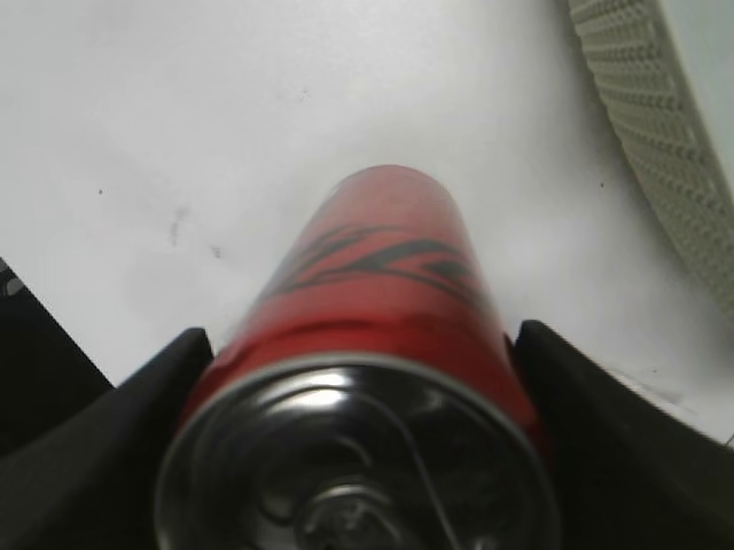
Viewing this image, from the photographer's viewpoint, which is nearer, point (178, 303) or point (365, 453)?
point (365, 453)

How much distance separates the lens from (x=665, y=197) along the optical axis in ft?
0.505

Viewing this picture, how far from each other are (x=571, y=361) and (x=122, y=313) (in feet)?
0.618

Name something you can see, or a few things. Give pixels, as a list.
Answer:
- cola (380, 288)

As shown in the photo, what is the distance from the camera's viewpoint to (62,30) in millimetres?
200

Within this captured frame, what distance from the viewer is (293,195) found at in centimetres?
20.8

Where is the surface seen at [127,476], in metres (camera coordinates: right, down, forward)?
(-0.035, 0.032, 0.081)

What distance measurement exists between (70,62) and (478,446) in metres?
0.199

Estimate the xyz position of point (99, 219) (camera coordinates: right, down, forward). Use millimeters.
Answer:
(-104, -13, 219)

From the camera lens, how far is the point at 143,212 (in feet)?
0.710

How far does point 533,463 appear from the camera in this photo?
8.0cm

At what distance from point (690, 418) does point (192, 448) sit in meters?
0.203

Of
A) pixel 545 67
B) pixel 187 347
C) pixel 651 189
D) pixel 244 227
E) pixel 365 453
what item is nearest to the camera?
pixel 365 453

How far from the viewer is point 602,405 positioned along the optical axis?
0.086 m

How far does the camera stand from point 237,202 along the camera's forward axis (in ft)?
0.694

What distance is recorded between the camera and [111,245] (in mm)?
222

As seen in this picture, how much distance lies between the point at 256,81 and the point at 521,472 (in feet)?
0.532

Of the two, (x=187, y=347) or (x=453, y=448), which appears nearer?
(x=453, y=448)
